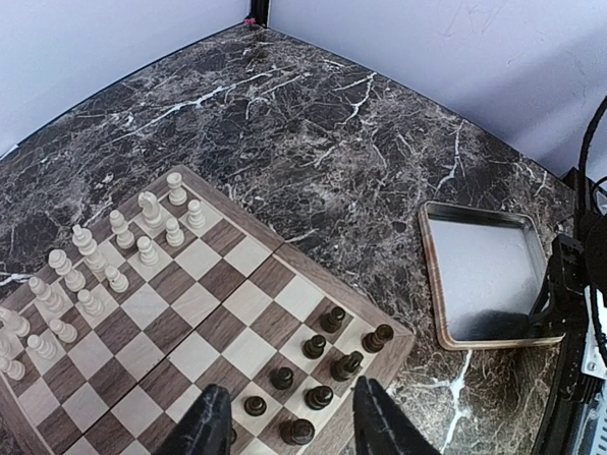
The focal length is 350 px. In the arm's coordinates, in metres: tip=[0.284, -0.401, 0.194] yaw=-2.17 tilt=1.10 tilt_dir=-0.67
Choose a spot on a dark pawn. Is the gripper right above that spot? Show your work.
Dark pawn: pixel (298, 432)
Spot straight below the gripper: (263, 428)
Offset right in the picture ≈ 0.022 m
Offset up in the picture ≈ -0.003 m
Picture right, in the arm's axes = (cos(yaw), sin(yaw)) = (cos(-2.17), sin(-2.17)) = (-0.564, -0.826)
Picture up, in the arm's axes = (-sin(yaw), cos(yaw)) = (0.826, -0.564)
Move = offset right × picture right + offset up × picture up = 0.022 × (-0.564, -0.826) + (-0.003) × (0.826, -0.564) = (-0.015, -0.016) m
Target = tip + move = (0.284, -0.401) + (-0.015, -0.016) = (0.269, -0.417) m
Distance to move = √((-0.015)² + (-0.016)²) = 0.022 m
Lined up (within 0.02 m)? 0.022 ≥ 0.02, so no
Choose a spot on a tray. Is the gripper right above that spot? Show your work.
Tray: pixel (487, 262)
Spot straight below the gripper: (263, 428)
Offset right in the picture ≈ 0.246 m
Offset up in the picture ≈ 0.157 m
Picture right, in the arm's axes = (cos(yaw), sin(yaw)) = (cos(-2.17), sin(-2.17)) = (-0.564, -0.826)
Picture up, in the arm's axes = (-sin(yaw), cos(yaw)) = (0.826, -0.564)
Move = offset right × picture right + offset up × picture up = 0.246 × (-0.564, -0.826) + 0.157 × (0.826, -0.564) = (-0.009, -0.292) m
Target = tip + move = (0.284, -0.401) + (-0.009, -0.292) = (0.275, -0.693) m
Distance to move = √((-0.009)² + (-0.292)²) = 0.292 m
Lined up (within 0.02 m)? 0.292 ≥ 0.02, so no
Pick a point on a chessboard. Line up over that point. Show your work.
Chessboard: pixel (226, 304)
Spot straight below the gripper: (263, 428)
Offset right in the picture ≈ -0.032 m
Offset up in the picture ≈ 0.096 m
Picture right, in the arm's axes = (cos(yaw), sin(yaw)) = (cos(-2.17), sin(-2.17)) = (-0.564, -0.826)
Picture up, in the arm's axes = (-sin(yaw), cos(yaw)) = (0.826, -0.564)
Move = offset right × picture right + offset up × picture up = -0.032 × (-0.564, -0.826) + 0.096 × (0.826, -0.564) = (0.097, -0.028) m
Target = tip + move = (0.284, -0.401) + (0.097, -0.028) = (0.381, -0.429) m
Distance to move = √(0.097² + (-0.028)²) = 0.101 m
Lined up already (within 0.02 m)? 0.101 ≥ 0.02, so no
